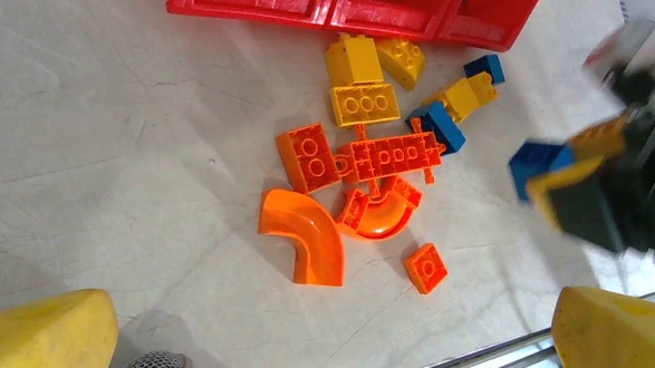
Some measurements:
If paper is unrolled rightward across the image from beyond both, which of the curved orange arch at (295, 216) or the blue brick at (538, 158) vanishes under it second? The blue brick.
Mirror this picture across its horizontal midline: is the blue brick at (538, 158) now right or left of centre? Right.
